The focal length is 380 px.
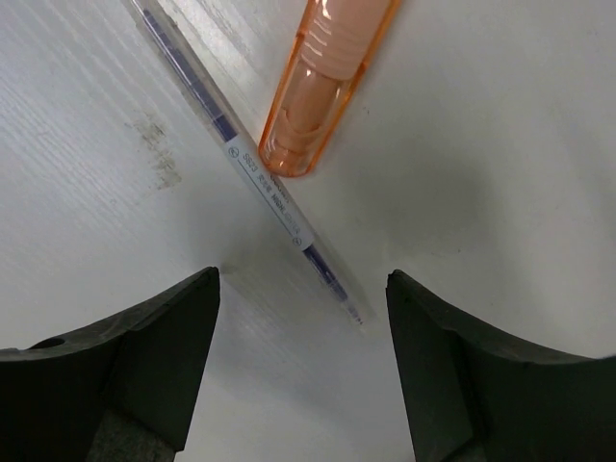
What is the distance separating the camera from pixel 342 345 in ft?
0.563

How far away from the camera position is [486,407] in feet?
0.198

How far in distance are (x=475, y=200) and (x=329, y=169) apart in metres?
0.060

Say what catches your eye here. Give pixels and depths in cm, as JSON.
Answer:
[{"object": "silver-blue pen", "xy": [251, 173], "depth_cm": 13.9}]

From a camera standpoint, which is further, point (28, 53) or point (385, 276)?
point (385, 276)

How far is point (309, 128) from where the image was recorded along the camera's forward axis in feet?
0.408

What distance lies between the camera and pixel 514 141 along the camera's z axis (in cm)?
14.0

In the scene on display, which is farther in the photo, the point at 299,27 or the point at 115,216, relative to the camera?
the point at 115,216

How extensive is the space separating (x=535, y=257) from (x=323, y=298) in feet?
0.302

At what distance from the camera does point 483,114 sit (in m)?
0.136

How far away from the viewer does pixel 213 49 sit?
12.2 cm

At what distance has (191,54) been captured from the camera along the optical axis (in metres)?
0.122

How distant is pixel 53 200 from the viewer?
0.138m

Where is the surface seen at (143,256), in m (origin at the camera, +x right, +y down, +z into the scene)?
(-0.068, 0.011, 0.148)

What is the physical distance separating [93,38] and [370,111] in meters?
0.093

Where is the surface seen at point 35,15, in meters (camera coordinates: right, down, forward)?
(-0.087, -0.066, 0.116)

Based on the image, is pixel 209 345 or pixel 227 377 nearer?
pixel 209 345

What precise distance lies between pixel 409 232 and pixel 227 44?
9.5cm
